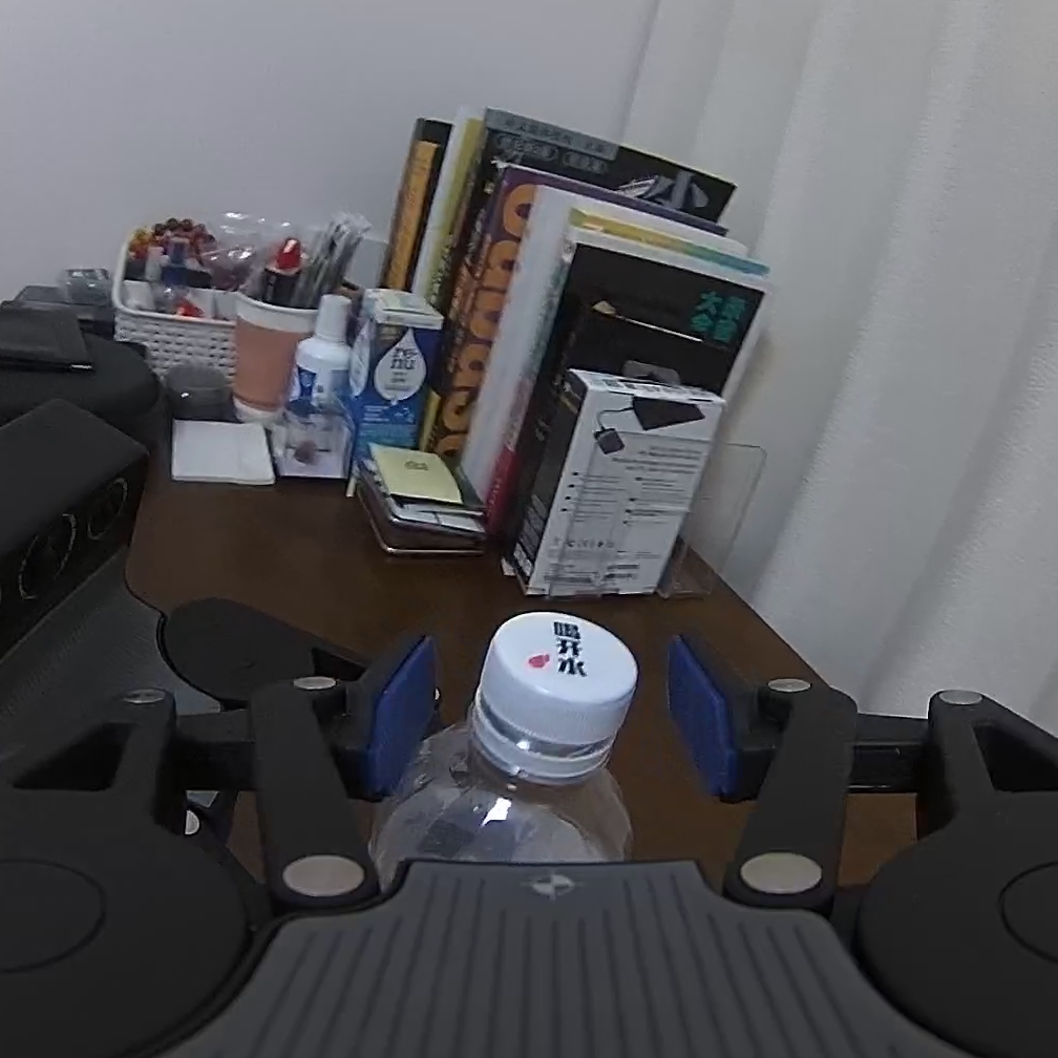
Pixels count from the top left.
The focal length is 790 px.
Q: Would a photo of the white box at (619,472) taken from the same distance as one of the white cap at (555,691) show it larger?
A: yes
Q: If an opening were sized for the white box at (619,472) but the white cap at (555,691) needed to pass through, would it be too wide or too narrow?
A: too wide
